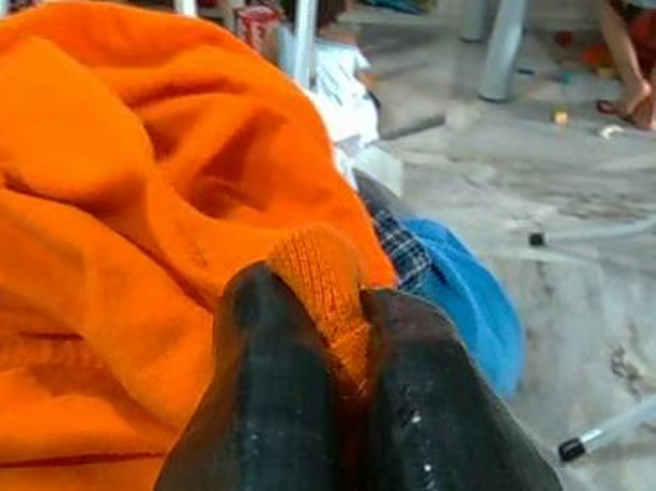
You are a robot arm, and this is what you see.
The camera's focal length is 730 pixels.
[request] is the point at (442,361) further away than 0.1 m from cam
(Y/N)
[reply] N.
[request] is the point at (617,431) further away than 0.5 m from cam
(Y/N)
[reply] Y.
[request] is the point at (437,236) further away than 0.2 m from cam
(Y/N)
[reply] Y.
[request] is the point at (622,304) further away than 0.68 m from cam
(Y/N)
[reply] Y.
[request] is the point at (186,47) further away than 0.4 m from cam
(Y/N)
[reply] N.
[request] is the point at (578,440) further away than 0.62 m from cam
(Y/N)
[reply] Y.
